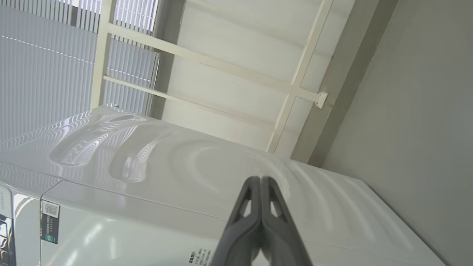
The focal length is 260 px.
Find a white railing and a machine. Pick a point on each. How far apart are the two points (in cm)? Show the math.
White railing: pixel (291, 89), depth ≈ 105.4 cm
Machine: pixel (100, 196), depth ≈ 33.9 cm
Offset in the image plane ≈ 46.5 cm
Depth offset = 105.4 - 33.9 = 71.5 cm
Distance = sqrt(offset in the image plane^2 + depth offset^2) = sqrt(46.5^2 + 71.5^2) = 85.3 cm
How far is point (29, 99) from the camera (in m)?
1.103
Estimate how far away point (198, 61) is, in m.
1.012
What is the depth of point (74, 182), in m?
0.346
